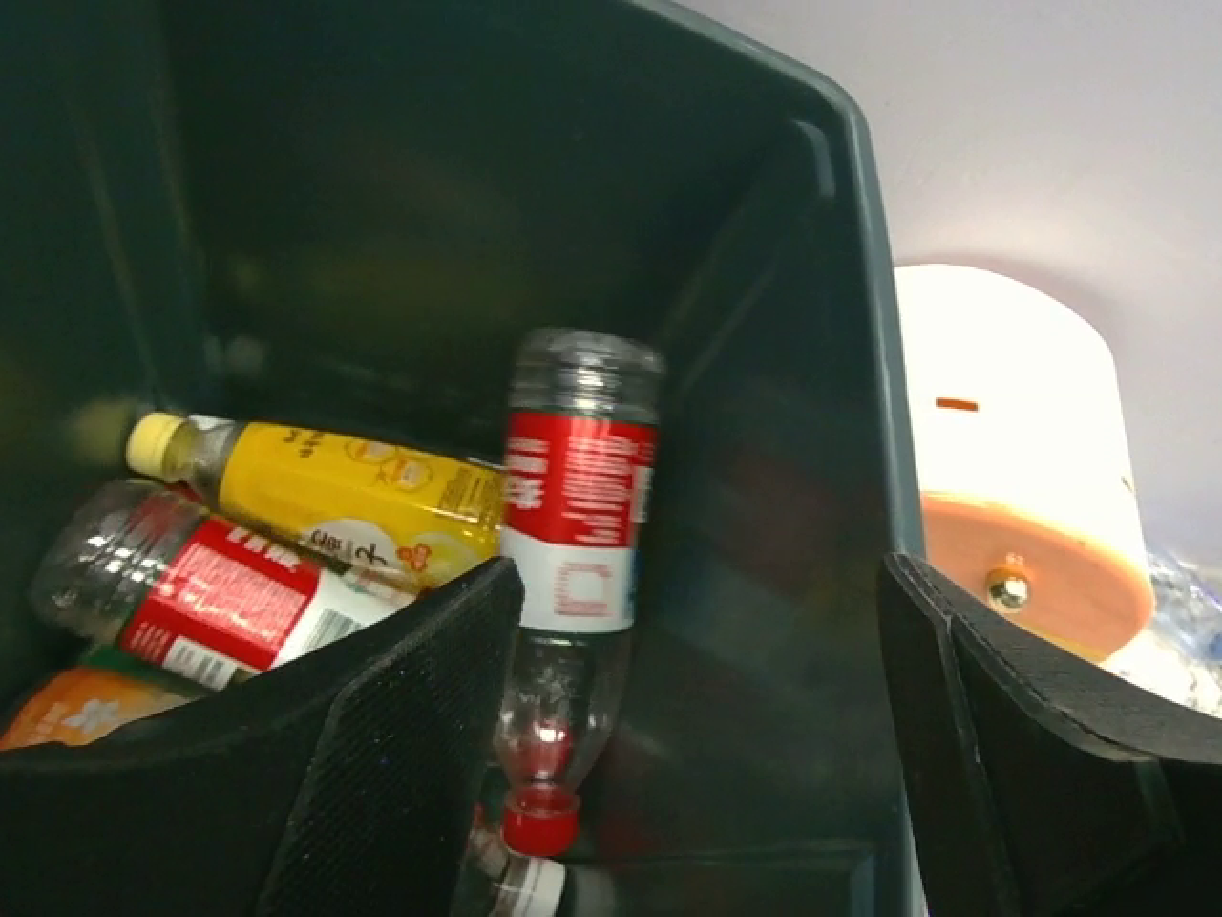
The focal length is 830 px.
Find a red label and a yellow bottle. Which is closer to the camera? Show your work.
Red label: at (231, 593), depth ≈ 33.6 cm
Yellow bottle: at (394, 507), depth ≈ 38.4 cm
Comparison: 33.6 < 38.4
Closer: red label
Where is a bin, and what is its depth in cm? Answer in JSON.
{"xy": [275, 199], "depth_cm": 35.6}
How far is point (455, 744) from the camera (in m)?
0.12
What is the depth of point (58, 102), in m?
0.26
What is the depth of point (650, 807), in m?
0.31
